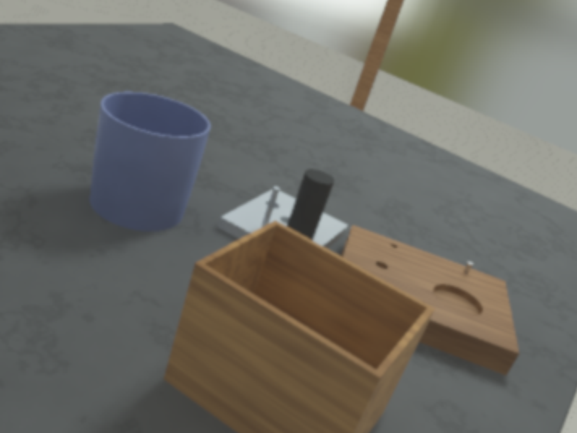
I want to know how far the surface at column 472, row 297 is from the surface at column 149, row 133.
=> about 11.0 inches
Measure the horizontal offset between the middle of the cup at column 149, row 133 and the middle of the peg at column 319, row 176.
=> about 5.3 inches
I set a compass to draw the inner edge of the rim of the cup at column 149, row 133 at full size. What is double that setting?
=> about 3.2 inches
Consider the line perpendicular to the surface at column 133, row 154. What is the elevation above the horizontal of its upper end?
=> about 2°
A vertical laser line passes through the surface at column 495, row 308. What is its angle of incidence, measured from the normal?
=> about 0°
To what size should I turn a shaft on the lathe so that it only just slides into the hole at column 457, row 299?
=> about 1.6 inches
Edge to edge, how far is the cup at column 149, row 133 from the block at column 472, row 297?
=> about 5.2 inches
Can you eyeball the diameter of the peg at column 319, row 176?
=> about 1.0 inches
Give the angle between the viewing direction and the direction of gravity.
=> about 64°
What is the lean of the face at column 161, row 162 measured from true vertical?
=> about 2°
